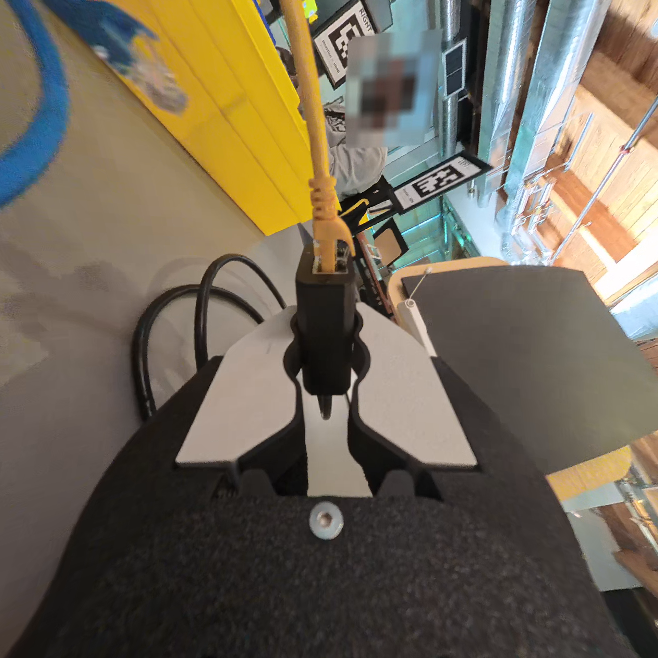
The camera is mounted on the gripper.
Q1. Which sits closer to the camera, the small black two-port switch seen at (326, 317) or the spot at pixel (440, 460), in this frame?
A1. the spot at pixel (440, 460)

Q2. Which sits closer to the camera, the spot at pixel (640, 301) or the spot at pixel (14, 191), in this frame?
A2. the spot at pixel (14, 191)

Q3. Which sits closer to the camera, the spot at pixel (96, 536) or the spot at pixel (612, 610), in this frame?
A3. the spot at pixel (96, 536)

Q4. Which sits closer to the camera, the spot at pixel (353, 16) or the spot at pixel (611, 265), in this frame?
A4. the spot at pixel (353, 16)

